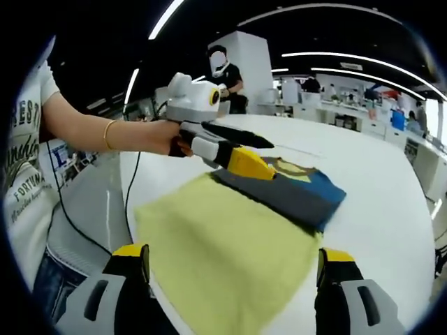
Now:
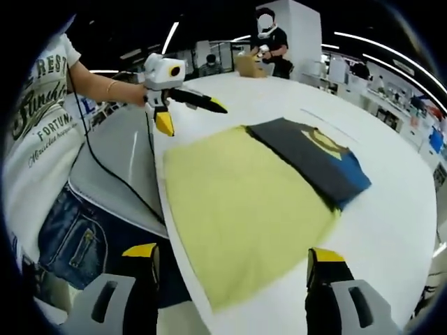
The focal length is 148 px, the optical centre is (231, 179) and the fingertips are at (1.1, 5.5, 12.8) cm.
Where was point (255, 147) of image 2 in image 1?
[222, 192]
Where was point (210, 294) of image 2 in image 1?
out of view
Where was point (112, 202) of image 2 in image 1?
[93, 269]
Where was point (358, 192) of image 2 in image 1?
[335, 208]
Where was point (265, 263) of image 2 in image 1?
[258, 304]
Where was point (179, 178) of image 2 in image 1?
[154, 235]
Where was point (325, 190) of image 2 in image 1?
[300, 217]
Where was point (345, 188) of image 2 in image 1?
[320, 208]
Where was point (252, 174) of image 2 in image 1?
[224, 221]
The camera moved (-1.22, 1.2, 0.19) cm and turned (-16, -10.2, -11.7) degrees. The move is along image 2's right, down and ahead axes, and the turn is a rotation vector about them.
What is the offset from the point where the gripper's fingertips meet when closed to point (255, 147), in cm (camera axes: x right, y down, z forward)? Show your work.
Match in image 1: (222, 192)
Lens distortion: small
With the camera's turn undone = (222, 192) rotated by (16, 10.2, 11.7) degrees = (250, 151)
Shift in x = 250 - 255 = -5 px, too small to triangulate
Depth by eye ~ 34.2 cm
Right of the camera ~ 5.9 cm
Down from the camera ~ -7.6 cm
Offset = (right, down, depth) - fingertips = (5.9, -7.6, 34.2) - (1.1, 5.5, 12.8) = (4.8, -13.1, 21.4) cm
If I closed now, would that point be between the fingertips? no
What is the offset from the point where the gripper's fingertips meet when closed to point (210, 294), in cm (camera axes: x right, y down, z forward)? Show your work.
Match in image 1: out of view, so can't triangulate
Depth by eye ~ 14.5 cm
Right of the camera ~ -2.6 cm
Down from the camera ~ 14.6 cm
Offset = (right, down, depth) - fingertips = (-2.6, 14.6, 14.5) - (1.1, 5.5, 12.8) = (-3.7, 9.1, 1.7) cm
If I closed now, would that point be between the fingertips? no
